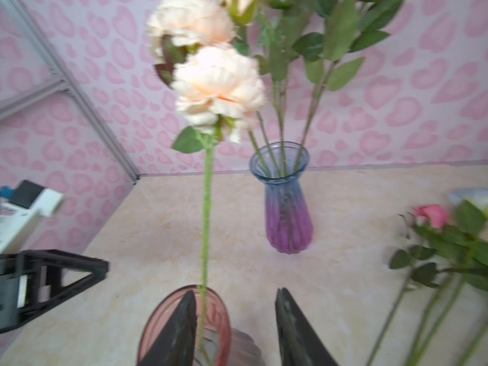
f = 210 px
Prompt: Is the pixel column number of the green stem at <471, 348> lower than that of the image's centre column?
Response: no

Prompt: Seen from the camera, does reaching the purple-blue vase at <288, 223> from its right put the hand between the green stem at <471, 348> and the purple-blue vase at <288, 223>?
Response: yes

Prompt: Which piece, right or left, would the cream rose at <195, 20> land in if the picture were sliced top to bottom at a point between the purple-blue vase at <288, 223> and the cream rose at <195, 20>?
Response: left

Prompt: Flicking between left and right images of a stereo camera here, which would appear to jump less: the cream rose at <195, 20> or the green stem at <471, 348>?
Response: the green stem

